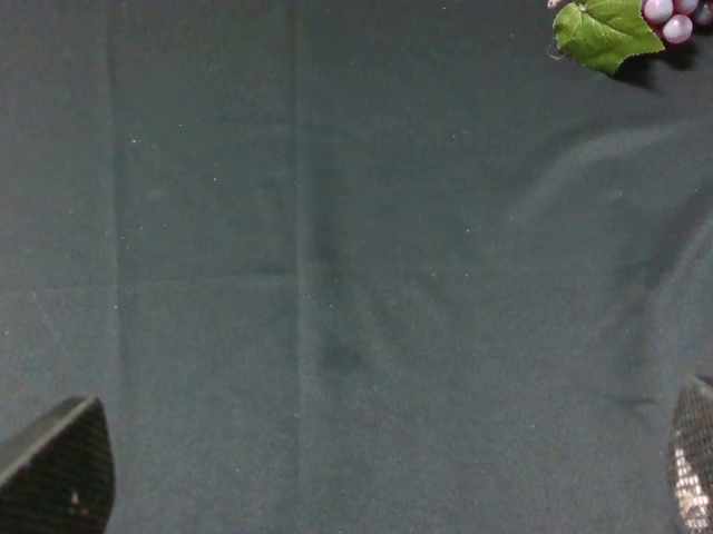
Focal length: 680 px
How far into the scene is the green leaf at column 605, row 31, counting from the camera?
0.452 meters.
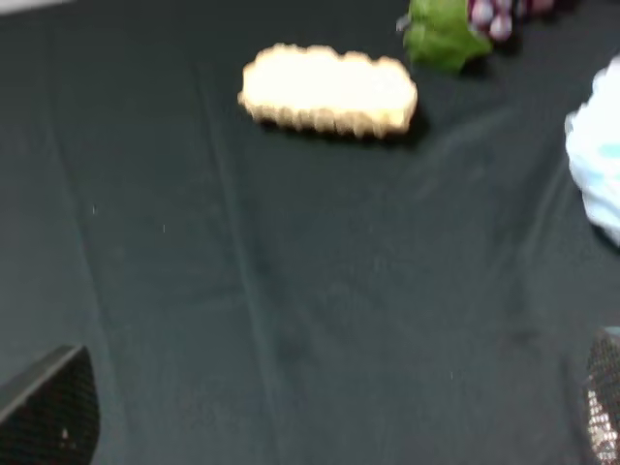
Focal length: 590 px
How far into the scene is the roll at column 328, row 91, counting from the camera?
0.468 meters.
